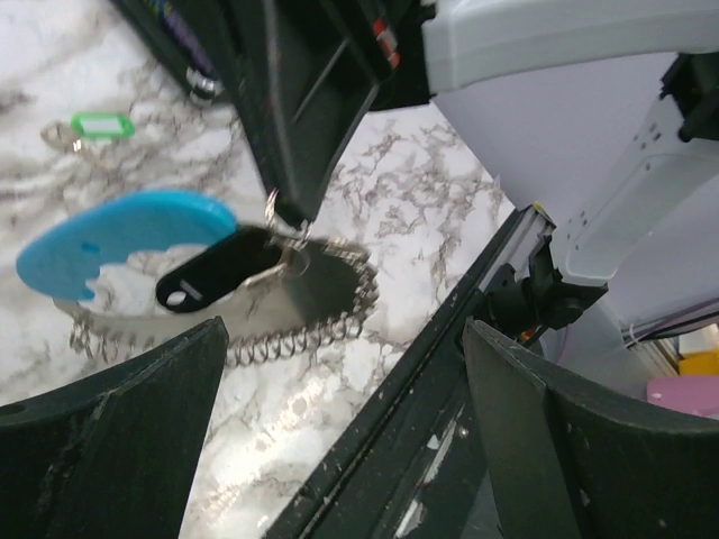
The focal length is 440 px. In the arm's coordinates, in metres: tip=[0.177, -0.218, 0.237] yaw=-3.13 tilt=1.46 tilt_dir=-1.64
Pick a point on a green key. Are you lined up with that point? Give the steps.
Green key: at (91, 124)
Spot straight below the gripper: (168, 440)
Gap right in the image: about -0.119 m
Gap up in the image: about 0.238 m
Image right, in the arm's axes = (cos(yaw), sin(yaw)) = (cos(-3.13), sin(-3.13)) = (-1.000, -0.012)
Image up, in the arm's axes = (-sin(yaw), cos(yaw)) = (0.012, -1.000)
Move = gap right * image right + gap up * image up = -0.119 * (-1.000, -0.012) + 0.238 * (0.012, -1.000) = (0.122, -0.237) m
Goal = tip + move = (0.177, -0.218) + (0.122, -0.237) = (0.299, -0.455) m
Length of the move = sqrt(0.122^2 + (-0.237)^2) = 0.267 m
Lined up (within 0.02 m)? 0.267 >= 0.02, so no
